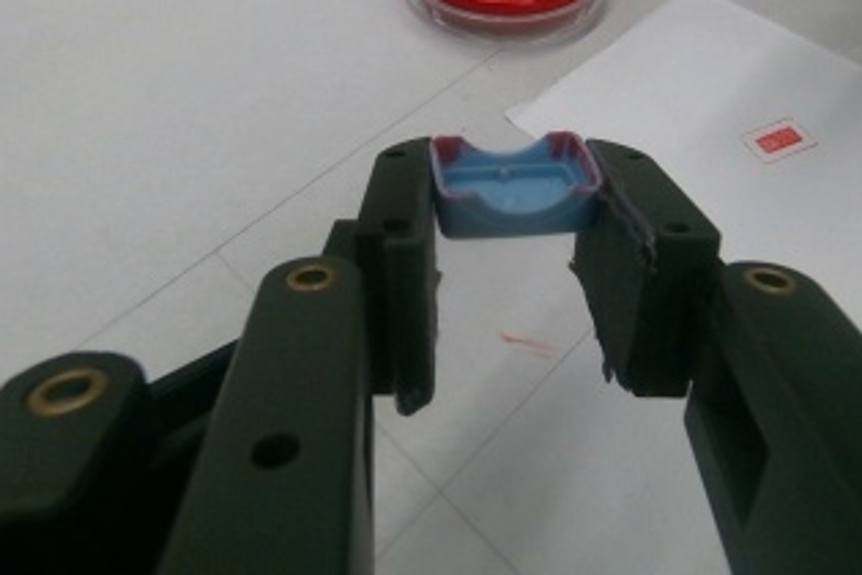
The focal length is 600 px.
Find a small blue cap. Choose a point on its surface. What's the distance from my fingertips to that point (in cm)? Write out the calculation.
Where the fingertips would meet: pixel (494, 220), depth ≈ 10.8 cm
Small blue cap: pixel (515, 187), depth ≈ 8.6 cm
Ahead = object depth - fingertip depth = 8.6 - 10.8 = -2.2 cm
Right of the fingertips ≈ 0.2 cm
Down from the fingertips ≈ -0.4 cm
Total distance = √(ahead² + right² + down²) = √((-2.2)² + 0.2² + (-0.4)²) = 2.2 cm
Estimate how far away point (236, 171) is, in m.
0.186
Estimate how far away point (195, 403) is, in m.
0.069
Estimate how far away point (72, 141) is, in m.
0.193
